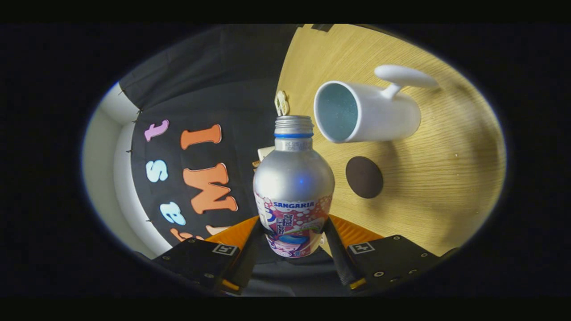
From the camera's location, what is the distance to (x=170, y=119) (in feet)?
2.00

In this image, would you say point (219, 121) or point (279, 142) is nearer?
point (279, 142)

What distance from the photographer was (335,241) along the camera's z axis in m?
0.09

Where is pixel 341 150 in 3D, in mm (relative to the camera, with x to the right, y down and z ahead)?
(98, -34, 260)

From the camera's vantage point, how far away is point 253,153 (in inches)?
28.58

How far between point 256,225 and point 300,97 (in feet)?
1.21

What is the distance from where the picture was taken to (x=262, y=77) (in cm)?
67.0

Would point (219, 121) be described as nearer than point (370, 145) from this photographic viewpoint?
No

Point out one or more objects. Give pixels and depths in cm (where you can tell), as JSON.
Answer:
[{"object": "wooden table", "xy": [446, 187]}, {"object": "aluminium juice bottle", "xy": [293, 178], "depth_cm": 8.9}, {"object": "dark round coaster", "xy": [364, 177], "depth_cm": 20.9}]

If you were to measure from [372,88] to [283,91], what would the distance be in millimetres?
444

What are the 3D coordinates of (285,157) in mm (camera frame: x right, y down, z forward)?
(-2, -7, 95)

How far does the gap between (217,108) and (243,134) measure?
0.24m

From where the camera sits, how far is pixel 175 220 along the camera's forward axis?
2.075ft

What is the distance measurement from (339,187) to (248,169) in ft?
1.76

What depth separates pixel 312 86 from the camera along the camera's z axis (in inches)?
11.08

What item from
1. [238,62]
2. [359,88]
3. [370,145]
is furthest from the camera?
[238,62]

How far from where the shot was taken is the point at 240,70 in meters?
0.58

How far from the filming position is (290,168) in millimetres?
91
